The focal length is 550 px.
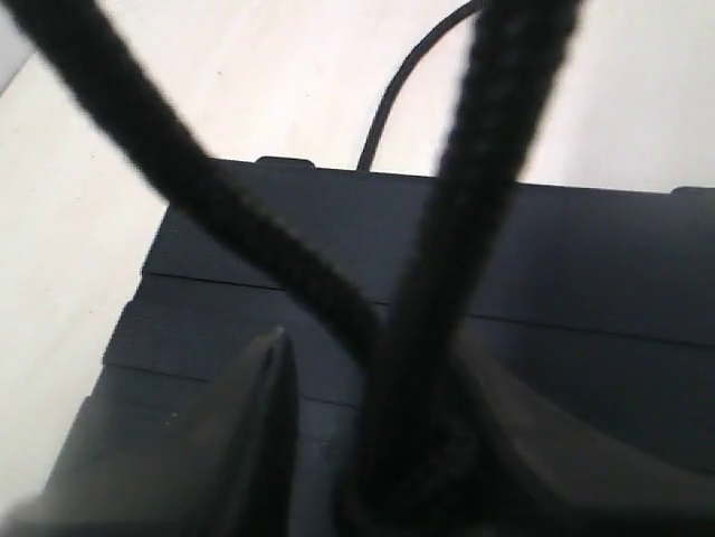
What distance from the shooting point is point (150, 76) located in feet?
1.298

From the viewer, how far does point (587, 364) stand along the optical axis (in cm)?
18.2

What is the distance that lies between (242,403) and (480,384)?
0.122 feet

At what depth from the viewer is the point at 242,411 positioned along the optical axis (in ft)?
0.268

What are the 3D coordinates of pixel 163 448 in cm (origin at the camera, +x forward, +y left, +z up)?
(7.2, 2.5, -2.6)

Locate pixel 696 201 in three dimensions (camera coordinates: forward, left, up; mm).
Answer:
(203, -125, 15)

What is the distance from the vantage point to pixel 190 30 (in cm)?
41.3

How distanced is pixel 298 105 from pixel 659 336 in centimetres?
24.6

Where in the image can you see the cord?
(469, 225)

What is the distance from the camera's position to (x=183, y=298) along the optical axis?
221mm

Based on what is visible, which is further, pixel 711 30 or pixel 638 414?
pixel 711 30

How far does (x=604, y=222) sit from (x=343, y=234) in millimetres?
99

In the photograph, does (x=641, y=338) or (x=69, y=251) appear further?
(x=69, y=251)

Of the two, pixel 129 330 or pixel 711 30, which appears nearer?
pixel 129 330

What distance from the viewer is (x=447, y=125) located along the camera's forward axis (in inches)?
12.39

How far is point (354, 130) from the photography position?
0.329m

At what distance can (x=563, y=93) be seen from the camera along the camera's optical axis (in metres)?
0.308

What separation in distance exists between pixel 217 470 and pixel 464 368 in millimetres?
45
